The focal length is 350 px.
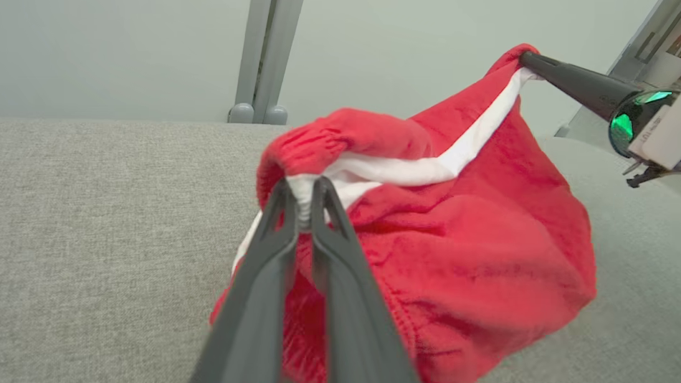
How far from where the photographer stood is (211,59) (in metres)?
0.498

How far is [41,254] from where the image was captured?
0.140m

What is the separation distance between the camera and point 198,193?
20.2cm

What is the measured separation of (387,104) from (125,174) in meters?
0.588

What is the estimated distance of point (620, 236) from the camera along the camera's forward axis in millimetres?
338

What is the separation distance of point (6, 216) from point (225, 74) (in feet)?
1.397

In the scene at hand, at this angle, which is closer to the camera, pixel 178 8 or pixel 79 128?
pixel 79 128

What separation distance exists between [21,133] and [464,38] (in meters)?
0.711

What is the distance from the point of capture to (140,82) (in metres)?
0.470

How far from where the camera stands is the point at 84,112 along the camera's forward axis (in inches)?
18.05

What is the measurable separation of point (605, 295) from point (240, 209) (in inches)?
9.80

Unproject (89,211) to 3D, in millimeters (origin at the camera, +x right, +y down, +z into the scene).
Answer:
(-129, 11, 166)

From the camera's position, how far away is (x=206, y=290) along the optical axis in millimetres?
157

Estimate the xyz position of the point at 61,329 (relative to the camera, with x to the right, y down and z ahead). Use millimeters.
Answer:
(-107, 54, 122)

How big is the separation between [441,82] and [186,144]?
61.9cm

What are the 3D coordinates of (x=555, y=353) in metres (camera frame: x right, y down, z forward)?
(0.113, 0.085, 0.202)

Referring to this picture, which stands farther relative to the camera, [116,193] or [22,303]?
[116,193]

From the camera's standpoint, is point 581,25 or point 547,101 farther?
point 547,101

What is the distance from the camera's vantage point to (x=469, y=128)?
255 mm

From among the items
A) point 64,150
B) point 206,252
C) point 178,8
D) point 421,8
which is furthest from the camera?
point 421,8

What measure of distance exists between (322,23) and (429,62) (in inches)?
9.78

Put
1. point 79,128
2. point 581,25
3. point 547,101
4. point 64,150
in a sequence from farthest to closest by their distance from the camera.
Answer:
point 547,101 → point 581,25 → point 79,128 → point 64,150

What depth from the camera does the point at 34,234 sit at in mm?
145
